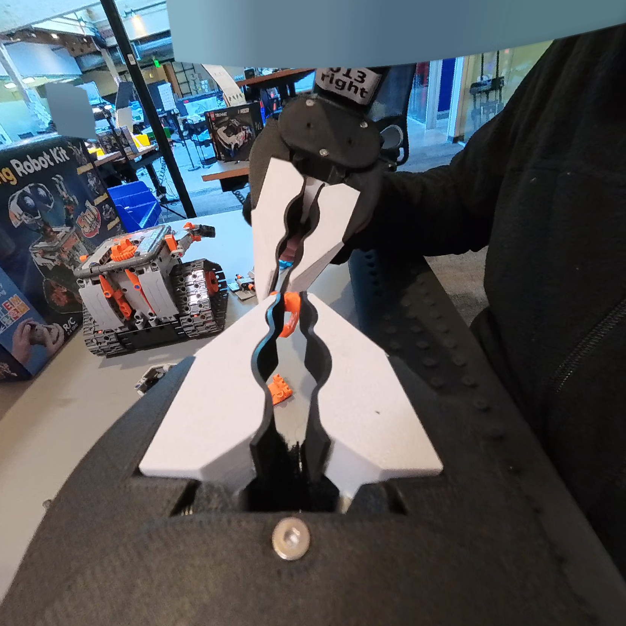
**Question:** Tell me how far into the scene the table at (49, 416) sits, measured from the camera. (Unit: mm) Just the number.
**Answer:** 296

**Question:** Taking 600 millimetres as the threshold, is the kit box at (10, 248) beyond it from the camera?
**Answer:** No

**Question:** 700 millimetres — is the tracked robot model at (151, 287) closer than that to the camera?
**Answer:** Yes

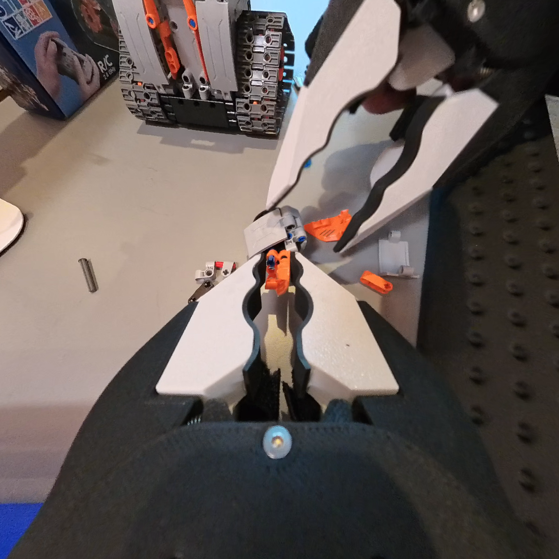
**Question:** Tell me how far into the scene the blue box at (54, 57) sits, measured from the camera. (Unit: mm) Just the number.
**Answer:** 238

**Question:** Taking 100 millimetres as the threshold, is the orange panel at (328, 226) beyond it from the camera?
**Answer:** Yes

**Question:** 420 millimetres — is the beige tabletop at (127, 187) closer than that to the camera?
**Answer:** Yes

